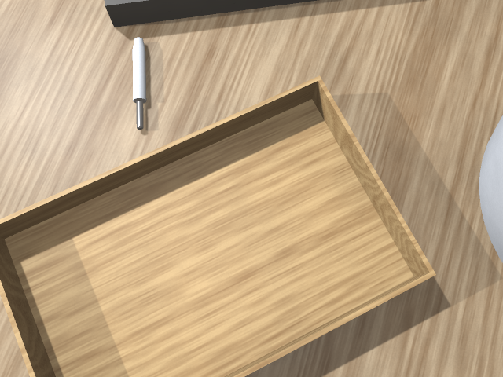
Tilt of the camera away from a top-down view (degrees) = 15
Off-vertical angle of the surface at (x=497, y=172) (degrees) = 11
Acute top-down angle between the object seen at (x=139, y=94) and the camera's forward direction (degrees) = 9
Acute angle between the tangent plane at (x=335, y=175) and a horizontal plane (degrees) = 0
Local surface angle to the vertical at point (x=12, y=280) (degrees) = 0
